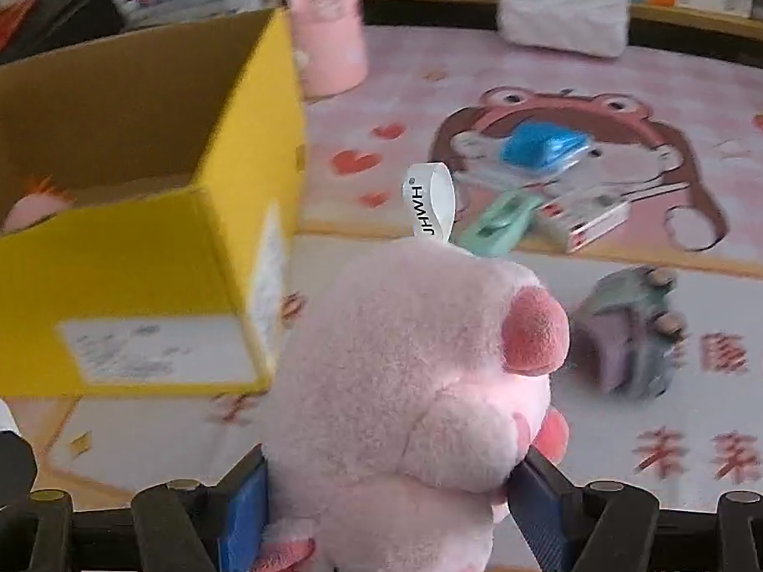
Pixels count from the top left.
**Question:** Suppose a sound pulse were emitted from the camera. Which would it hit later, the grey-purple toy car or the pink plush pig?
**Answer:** the grey-purple toy car

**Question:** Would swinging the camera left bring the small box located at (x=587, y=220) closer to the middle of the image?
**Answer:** no

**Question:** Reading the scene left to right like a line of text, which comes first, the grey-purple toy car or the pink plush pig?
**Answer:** the pink plush pig

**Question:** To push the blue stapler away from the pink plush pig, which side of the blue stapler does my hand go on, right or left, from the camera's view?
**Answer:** left

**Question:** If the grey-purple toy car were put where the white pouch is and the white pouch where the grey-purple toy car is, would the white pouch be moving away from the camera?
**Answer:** no

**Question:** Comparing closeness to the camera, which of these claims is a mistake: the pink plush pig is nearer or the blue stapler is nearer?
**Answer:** the blue stapler is nearer

